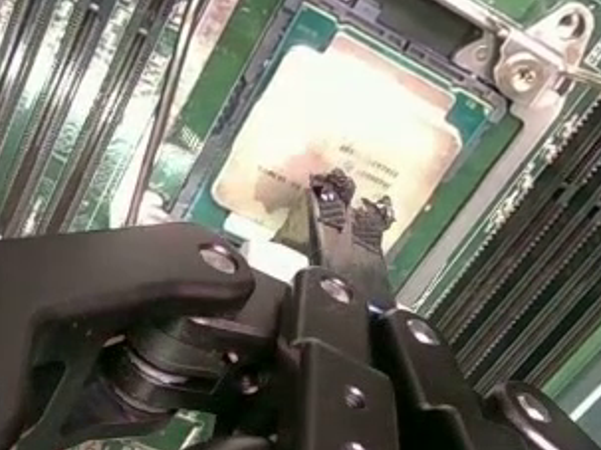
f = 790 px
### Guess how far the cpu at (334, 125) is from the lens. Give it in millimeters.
The camera is 162 mm from the cpu at (334, 125).

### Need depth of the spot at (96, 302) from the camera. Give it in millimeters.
Estimated at 94 mm.

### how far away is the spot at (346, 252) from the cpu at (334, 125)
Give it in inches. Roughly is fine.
Best guess: 1 in.

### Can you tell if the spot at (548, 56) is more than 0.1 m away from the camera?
yes

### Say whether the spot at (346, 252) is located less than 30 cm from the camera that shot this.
yes

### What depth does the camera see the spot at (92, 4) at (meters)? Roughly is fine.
It's 0.15 m away.

